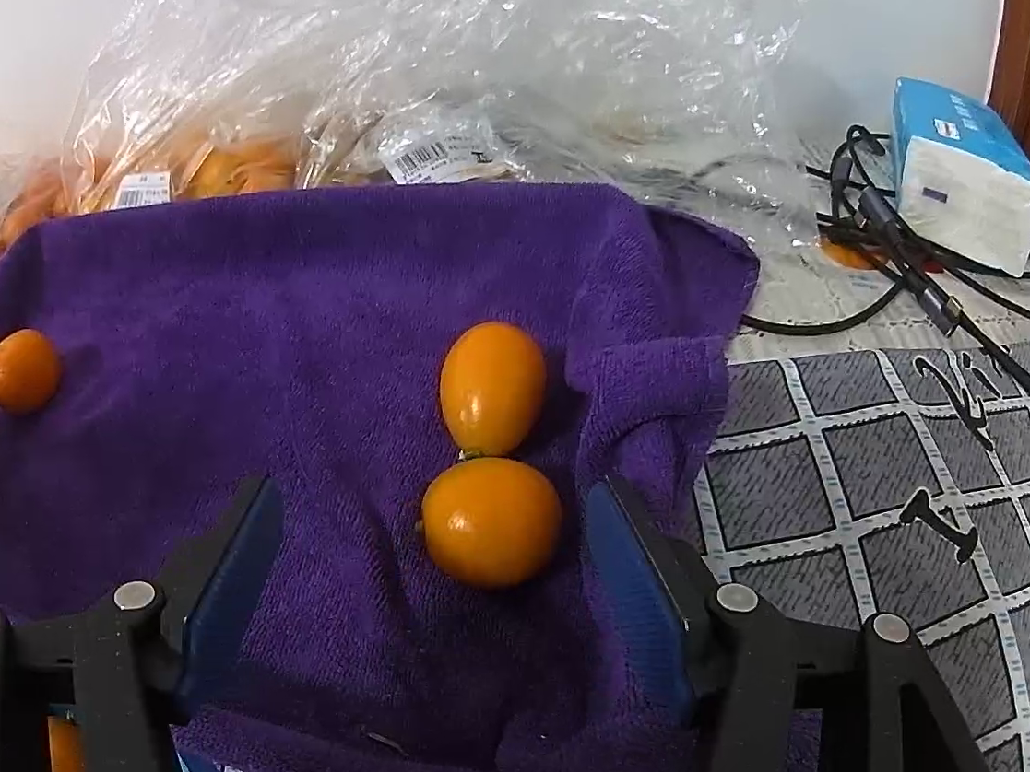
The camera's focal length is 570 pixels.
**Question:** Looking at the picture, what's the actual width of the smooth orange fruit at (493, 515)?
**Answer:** about 34 millimetres

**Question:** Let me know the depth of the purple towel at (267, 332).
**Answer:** about 226 millimetres

